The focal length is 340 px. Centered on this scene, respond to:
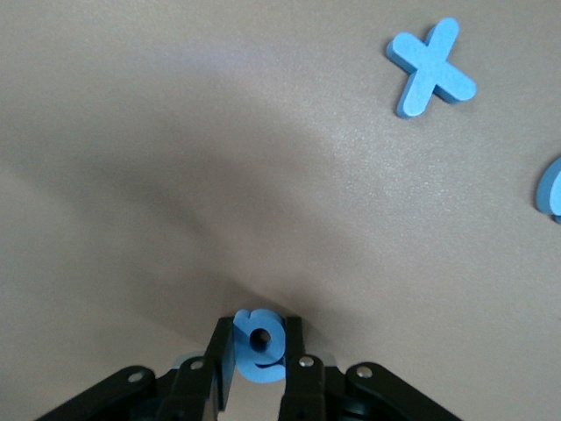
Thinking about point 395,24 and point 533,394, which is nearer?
point 395,24

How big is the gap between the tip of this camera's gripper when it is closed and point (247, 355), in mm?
17

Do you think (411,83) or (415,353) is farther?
(415,353)

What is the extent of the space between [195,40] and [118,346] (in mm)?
139

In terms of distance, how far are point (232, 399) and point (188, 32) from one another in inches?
6.44

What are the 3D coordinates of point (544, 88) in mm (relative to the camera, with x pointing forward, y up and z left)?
(135, 50, -105)

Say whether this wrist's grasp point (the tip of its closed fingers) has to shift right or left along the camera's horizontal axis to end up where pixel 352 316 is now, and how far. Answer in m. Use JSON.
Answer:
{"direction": "right", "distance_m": 0.042}

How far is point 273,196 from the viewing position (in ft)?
0.473

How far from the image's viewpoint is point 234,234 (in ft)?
0.483

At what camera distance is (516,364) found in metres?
0.155

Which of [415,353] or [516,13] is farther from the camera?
[415,353]

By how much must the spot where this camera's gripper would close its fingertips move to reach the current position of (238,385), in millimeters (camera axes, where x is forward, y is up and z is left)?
(-4, -22, 10)

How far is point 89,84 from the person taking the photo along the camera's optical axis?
13.8 centimetres

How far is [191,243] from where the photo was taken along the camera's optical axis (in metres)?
0.148

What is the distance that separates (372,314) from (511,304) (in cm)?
6.2

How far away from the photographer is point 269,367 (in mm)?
148

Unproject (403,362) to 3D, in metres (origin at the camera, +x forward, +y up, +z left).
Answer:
(0.156, -0.070, -0.056)

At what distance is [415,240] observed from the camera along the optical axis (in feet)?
0.480

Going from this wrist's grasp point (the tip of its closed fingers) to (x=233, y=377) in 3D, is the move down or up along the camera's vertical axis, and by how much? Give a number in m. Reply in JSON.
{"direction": "down", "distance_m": 0.018}

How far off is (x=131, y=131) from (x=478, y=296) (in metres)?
0.167

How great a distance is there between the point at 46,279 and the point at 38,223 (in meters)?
0.026

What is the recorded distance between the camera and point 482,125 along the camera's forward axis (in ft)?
0.452

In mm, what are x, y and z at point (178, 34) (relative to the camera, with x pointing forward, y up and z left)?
(134, 71, 41)

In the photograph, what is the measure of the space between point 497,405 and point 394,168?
123mm

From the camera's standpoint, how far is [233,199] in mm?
145
